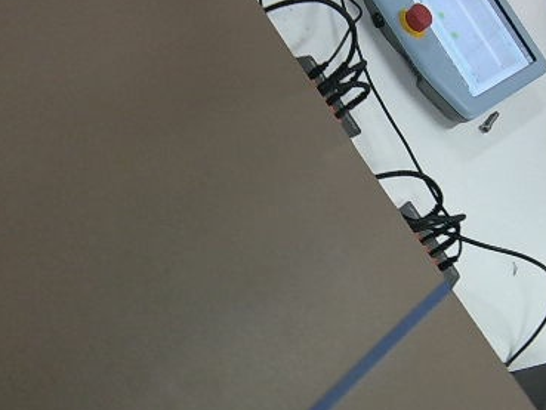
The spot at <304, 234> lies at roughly 19.0 inches from the camera.
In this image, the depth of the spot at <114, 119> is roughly 17.5 inches.
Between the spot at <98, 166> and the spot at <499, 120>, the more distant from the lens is the spot at <499, 120>.
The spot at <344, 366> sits 18.0 inches from the camera.
